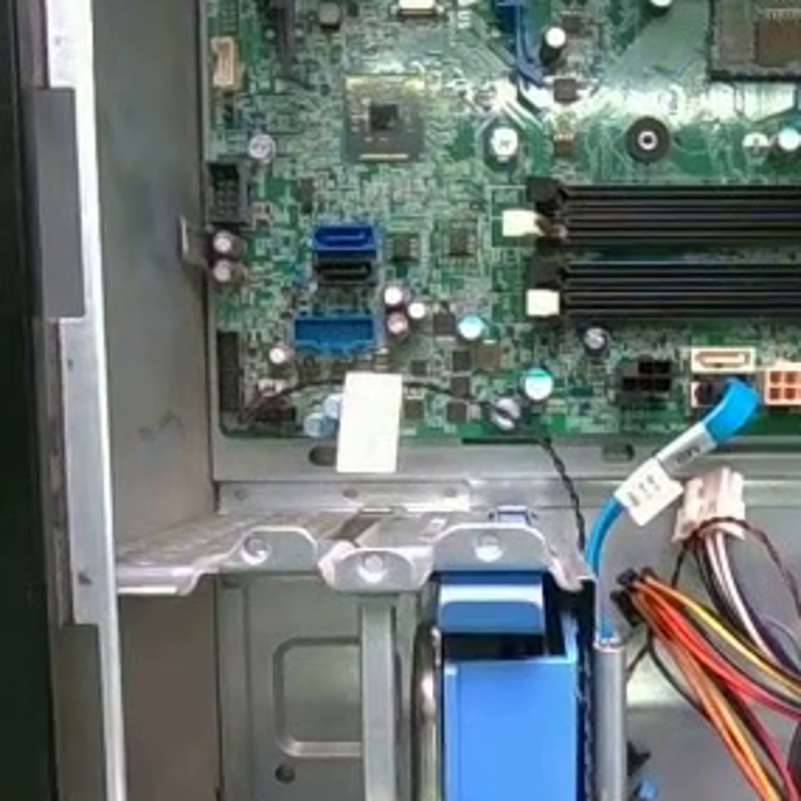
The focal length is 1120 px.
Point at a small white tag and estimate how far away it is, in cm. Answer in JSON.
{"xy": [369, 392], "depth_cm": 25.4}
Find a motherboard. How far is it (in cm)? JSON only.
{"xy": [569, 153], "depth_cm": 30.2}
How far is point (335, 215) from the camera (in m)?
0.305
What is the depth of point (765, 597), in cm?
32.7
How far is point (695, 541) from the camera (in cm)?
31.4
